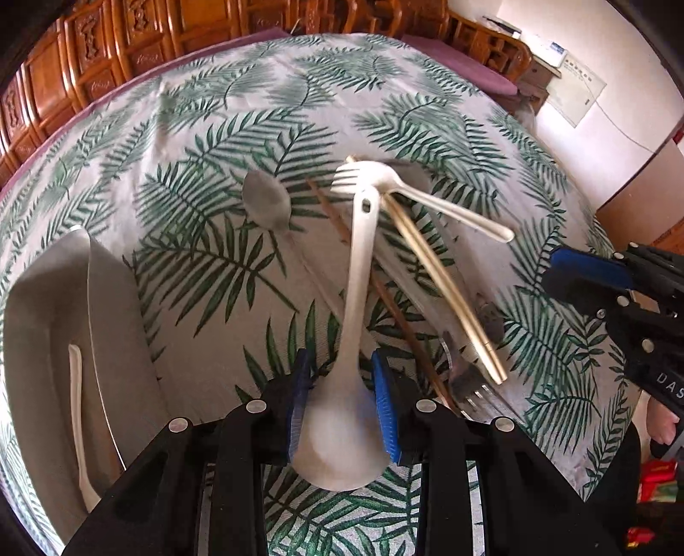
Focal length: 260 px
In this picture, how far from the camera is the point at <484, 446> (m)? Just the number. 0.063
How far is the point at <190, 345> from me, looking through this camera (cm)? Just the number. 12.9
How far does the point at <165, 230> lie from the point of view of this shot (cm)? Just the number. 15.3
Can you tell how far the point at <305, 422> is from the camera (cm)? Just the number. 10.5
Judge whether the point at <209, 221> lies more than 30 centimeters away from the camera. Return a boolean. false
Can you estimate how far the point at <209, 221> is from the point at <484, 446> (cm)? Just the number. 19.0
